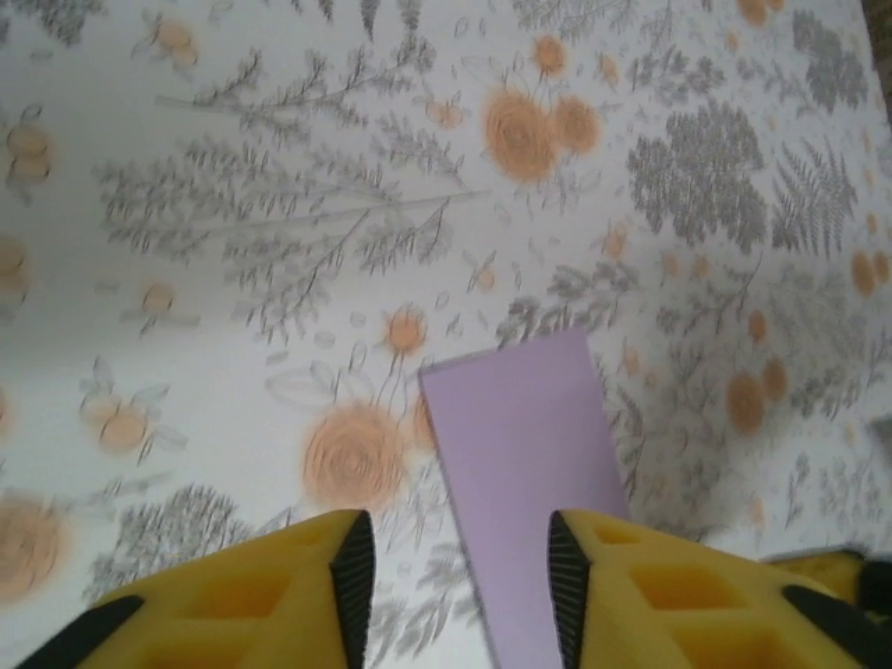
How far laterally do the gripper fingers have to travel to be aligned with the lilac paper at [524, 442]?
=> right by 0.031 m
From the fingertips, how far forward (along the gripper axis) is the lilac paper at [524, 442]?
=> about 0.132 m
